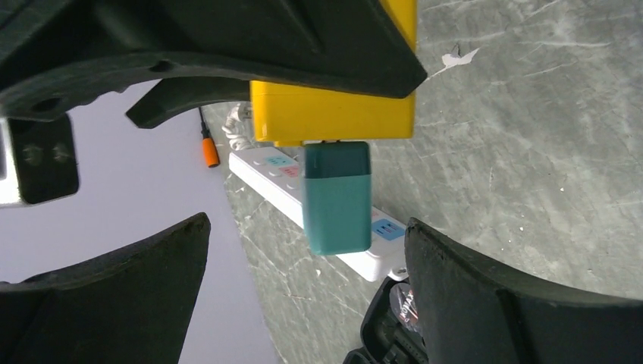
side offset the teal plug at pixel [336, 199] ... right 12 millimetres
